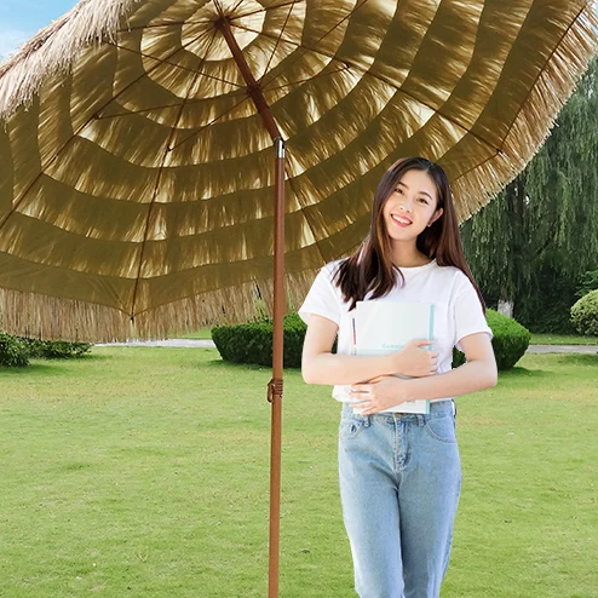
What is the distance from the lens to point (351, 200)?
353cm

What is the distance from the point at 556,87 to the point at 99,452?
5331mm

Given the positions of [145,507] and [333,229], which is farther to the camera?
[145,507]

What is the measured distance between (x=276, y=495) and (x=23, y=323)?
3.38 ft

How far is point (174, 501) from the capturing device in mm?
6096

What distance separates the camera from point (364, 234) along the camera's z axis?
355 cm

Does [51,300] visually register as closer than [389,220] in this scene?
No

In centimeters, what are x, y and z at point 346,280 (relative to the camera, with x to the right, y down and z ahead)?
(12, -5, 257)

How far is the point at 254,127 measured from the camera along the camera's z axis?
3.36 m

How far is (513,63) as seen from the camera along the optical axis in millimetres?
3188

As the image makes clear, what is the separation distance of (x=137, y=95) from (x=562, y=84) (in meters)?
1.33

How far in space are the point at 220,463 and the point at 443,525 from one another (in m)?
4.97

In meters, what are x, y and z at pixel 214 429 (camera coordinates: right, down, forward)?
(-0.74, 1.14, 8.73)

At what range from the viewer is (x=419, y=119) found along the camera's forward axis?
11.2 ft

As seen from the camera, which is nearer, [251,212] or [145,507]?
[251,212]

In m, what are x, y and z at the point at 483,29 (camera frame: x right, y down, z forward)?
(0.56, -0.82, 3.08)

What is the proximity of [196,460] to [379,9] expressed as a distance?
494 cm

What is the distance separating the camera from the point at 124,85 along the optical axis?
301cm

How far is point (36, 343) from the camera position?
46.2 feet

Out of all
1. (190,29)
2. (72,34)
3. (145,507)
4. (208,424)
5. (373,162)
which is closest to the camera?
(72,34)

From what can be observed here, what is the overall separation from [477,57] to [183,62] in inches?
36.6

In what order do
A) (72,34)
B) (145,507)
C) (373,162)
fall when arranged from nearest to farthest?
(72,34) → (373,162) → (145,507)

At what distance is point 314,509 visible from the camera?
19.4 feet
